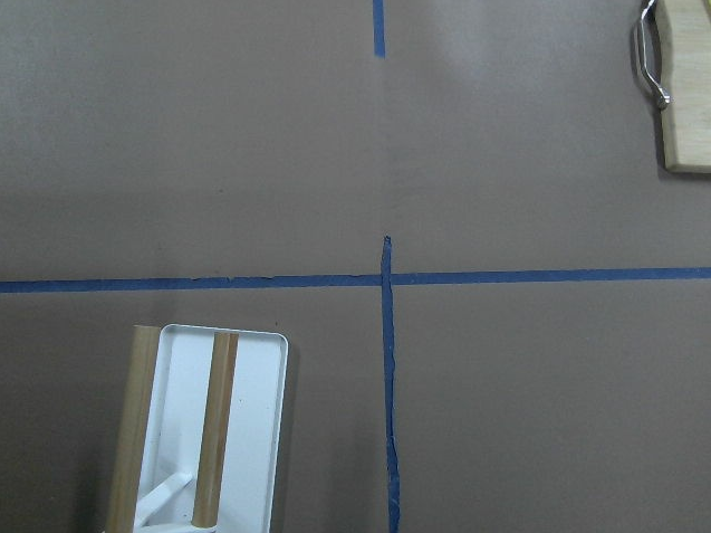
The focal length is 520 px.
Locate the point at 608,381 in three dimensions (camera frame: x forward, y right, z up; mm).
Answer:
(439, 214, -97)

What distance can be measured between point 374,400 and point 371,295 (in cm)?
8.8

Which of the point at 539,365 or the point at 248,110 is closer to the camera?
the point at 539,365

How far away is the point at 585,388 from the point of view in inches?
17.23

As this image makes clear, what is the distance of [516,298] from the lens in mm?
448

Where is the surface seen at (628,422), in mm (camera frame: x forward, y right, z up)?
(434, 229, -131)

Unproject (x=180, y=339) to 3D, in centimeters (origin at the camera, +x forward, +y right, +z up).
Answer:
(43.8, -14.8, -6.1)

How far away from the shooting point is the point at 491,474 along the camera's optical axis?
1.396 ft

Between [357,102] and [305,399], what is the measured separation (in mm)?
267

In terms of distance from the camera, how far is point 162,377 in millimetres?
432

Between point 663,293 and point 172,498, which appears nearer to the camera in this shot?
point 172,498

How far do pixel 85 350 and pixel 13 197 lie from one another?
5.96 inches

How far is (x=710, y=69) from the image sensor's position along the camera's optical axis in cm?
46.7

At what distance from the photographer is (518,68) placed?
48.0 cm

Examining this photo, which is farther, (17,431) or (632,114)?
(632,114)

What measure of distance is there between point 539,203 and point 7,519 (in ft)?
1.70

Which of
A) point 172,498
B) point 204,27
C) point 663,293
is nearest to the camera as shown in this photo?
point 172,498

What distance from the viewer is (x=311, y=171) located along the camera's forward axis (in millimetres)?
463

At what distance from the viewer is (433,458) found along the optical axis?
1.401 ft

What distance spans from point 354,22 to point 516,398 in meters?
0.37

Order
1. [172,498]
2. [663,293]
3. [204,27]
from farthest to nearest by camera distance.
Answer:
[204,27] → [663,293] → [172,498]

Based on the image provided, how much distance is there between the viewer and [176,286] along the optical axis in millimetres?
446

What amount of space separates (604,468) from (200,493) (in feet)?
1.05
